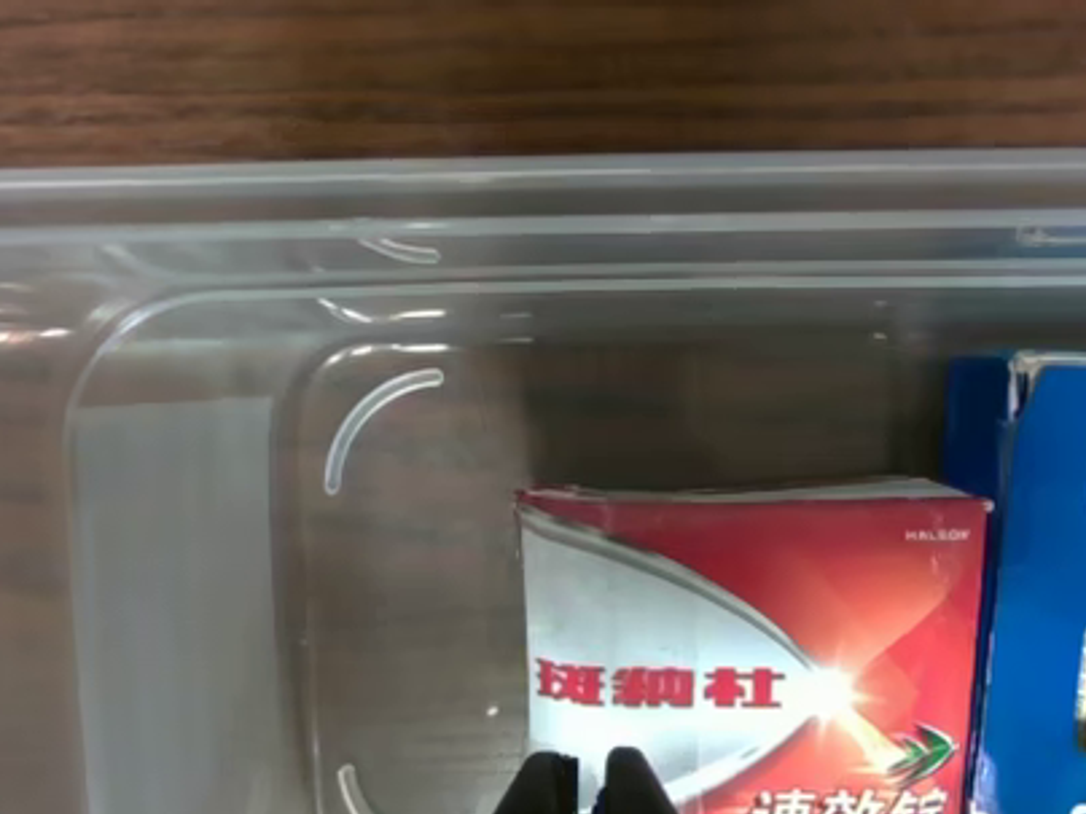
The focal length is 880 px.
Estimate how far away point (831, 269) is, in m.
0.157
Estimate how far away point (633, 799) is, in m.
0.079
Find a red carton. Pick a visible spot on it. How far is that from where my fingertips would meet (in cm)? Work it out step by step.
Where the fingertips would meet: at (561, 793), depth ≈ 9.5 cm
Red carton: at (751, 619), depth ≈ 12.3 cm
Ahead = object depth - fingertip depth = 12.3 - 9.5 = 2.8 cm
Right of the fingertips ≈ 2.6 cm
Down from the fingertips ≈ -1.5 cm
Total distance = sqrt(ahead^2 + right^2 + down^2) = sqrt(2.8^2 + 2.6^2 + (-1.5)^2) = 4.1 cm
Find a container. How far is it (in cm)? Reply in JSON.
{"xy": [141, 415], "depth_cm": 16.3}
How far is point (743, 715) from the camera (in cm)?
12.4
